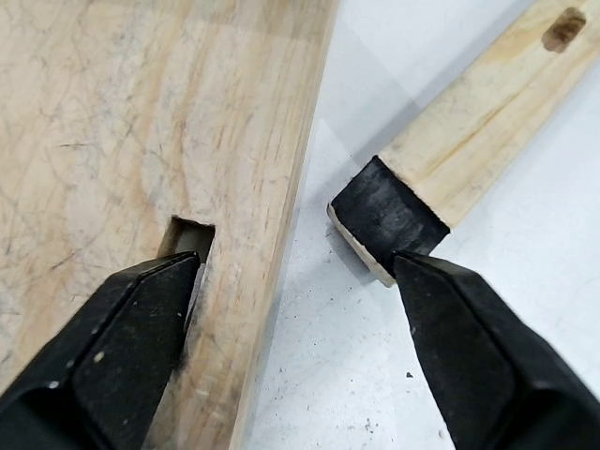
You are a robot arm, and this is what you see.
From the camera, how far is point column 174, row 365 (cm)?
Close to 8 centimeters.
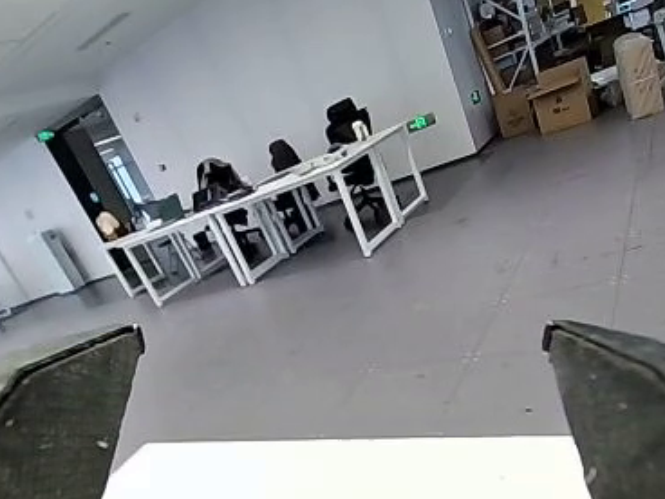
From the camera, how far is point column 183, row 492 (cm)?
Close to 56 centimeters.
